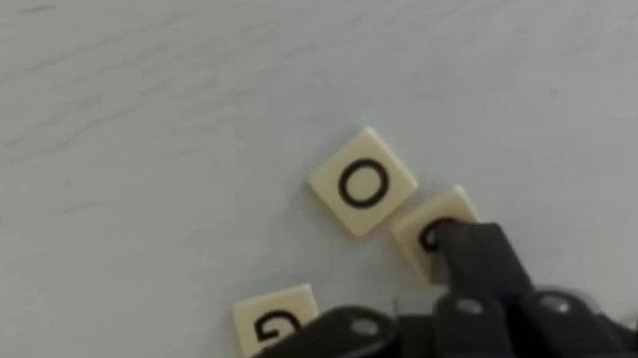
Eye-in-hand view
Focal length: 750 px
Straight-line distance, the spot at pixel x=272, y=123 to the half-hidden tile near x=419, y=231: 4.2 cm.
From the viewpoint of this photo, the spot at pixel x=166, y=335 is 17.5 cm away.
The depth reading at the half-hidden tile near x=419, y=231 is 17.5 cm.
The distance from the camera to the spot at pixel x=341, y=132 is 17.3 cm.
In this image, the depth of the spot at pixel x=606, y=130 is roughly 17.7 cm.
